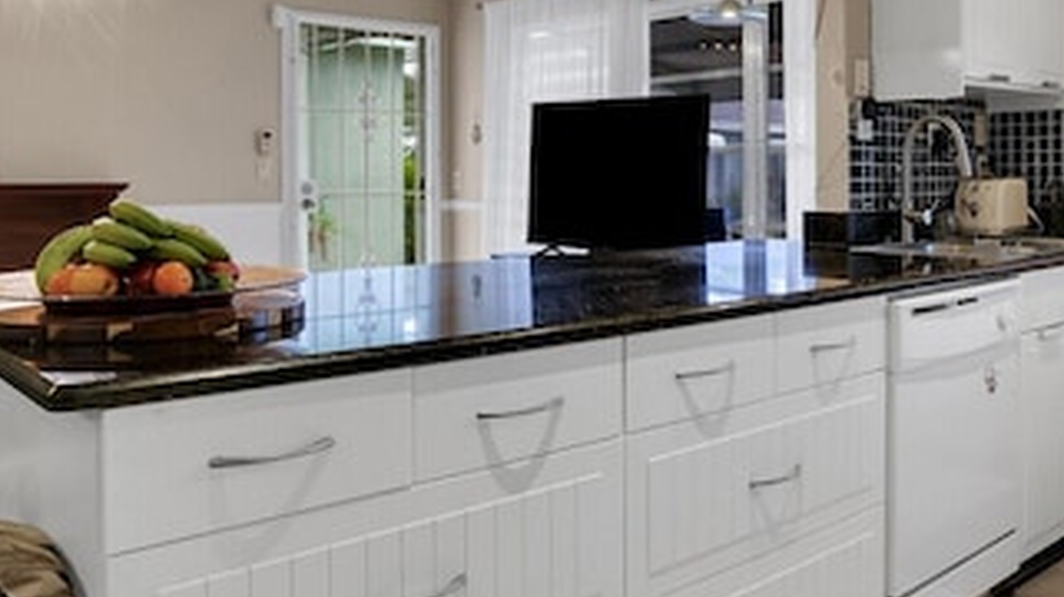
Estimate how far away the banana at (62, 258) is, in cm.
143.8
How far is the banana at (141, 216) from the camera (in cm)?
147.1
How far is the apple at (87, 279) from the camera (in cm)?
136.3
